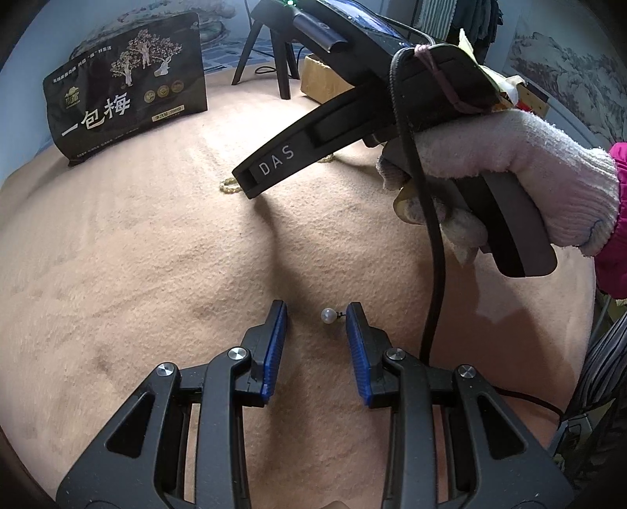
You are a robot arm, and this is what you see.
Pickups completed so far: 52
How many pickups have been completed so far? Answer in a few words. 52 pickups
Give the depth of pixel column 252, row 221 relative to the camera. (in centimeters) 15.8 cm.
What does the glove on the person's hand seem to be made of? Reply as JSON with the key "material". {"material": "knitted fabric"}
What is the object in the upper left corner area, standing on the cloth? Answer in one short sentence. It is a black packet with tree drawings and Chinese characters printed on it.
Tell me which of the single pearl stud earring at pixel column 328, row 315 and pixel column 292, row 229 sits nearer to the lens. The single pearl stud earring at pixel column 328, row 315.
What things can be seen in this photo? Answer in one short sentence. There is a beige cloth surface with a pearl stud, a beaded item, a black packet, a small tripod, a cardboard box, and a gloved hand holding a dark device, with gripper jaws in front.
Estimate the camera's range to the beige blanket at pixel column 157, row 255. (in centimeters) 13.5 cm.
